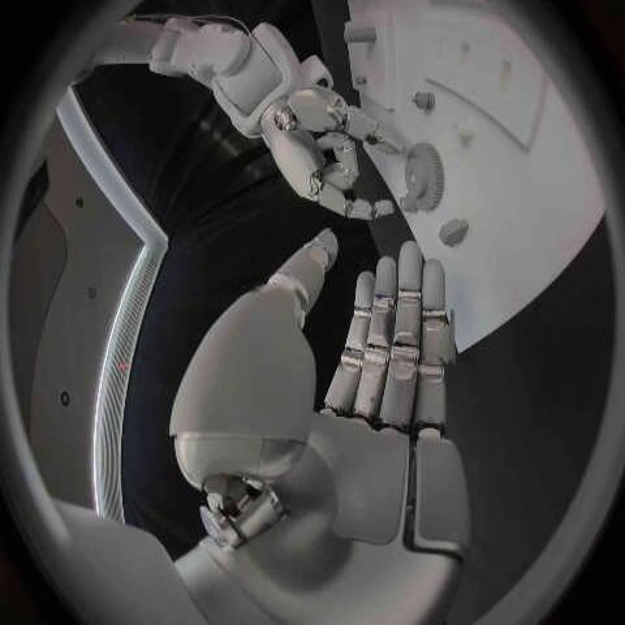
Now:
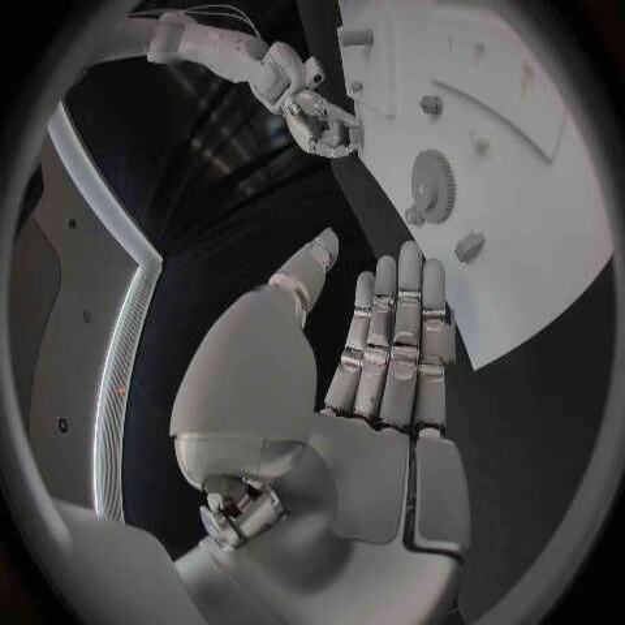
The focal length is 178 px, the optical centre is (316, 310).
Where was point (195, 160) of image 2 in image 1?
[204, 141]
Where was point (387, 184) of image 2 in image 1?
[386, 173]
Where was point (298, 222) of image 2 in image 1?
[304, 207]
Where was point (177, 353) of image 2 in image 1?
[180, 330]
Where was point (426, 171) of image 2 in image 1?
[417, 161]
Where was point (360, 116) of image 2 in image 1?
[364, 108]
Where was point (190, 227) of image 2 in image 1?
[197, 207]
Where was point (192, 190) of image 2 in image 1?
[199, 171]
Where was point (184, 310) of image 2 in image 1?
[188, 288]
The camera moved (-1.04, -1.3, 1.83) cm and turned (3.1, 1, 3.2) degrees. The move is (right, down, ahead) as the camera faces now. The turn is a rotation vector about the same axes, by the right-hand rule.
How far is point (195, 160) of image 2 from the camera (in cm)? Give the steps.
Same point in image 1: (204, 141)
Lens distortion: too large to triangulate
Estimated depth: about 93.9 cm
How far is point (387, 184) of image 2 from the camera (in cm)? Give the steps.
Same point in image 1: (386, 173)
Lens distortion: too large to triangulate
Estimated depth: about 23.9 cm
